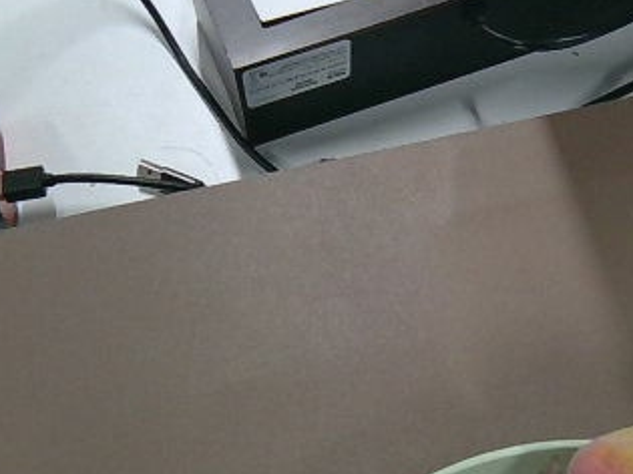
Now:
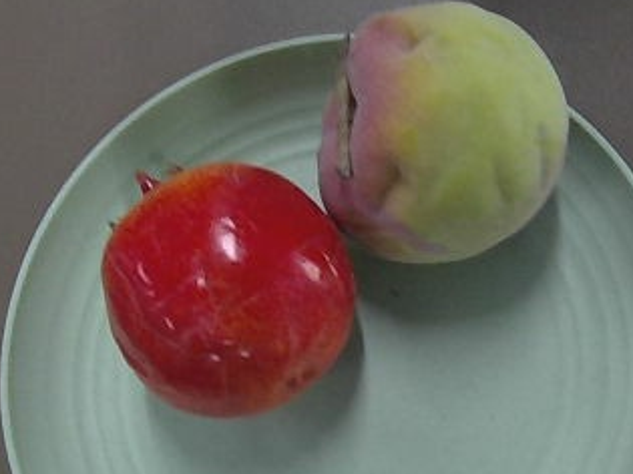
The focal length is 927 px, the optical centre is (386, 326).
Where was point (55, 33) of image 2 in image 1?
[152, 425]
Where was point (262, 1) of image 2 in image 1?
[394, 371]
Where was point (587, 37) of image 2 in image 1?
out of view
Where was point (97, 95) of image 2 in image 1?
out of view
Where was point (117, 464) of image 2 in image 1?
out of view
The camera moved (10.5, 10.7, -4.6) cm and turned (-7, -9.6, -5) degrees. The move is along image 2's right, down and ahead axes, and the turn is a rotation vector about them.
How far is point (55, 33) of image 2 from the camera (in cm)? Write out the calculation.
Match in image 1: (152, 425)
Lens distortion: small
With the camera's turn undone = (152, 425) rotated by (7, 9.6, 5) degrees = (310, 297)
Shift in y = 297 - 33 = 264 px
Pixels from centre = 297 - 326 = -29 px
Depth = (focal length · move down - pixels from centre · move ahead) / shift = (927 · 10.7 - (-29) · (-4.6)) / 264 = (9918.9 - 133.4) / 264 = 9785.5 / 264 = 37.1 cm
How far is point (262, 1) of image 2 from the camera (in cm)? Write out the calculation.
Match in image 1: (394, 371)
Lens distortion: small
With the camera's turn undone = (394, 371) rotated by (7, 9.6, 5) degrees = (552, 265)
Shift in x = 552 - 262 = 290 px
Pixels from centre = 552 - 386 = 166 px
Depth = (focal length · move right - pixels from centre · move ahead) / shift = (927 · 10.5 - 166 · (-4.6)) / 290 = (9733.5 - (-763.6)) / 290 = 10497.1 / 290 = 36.2 cm
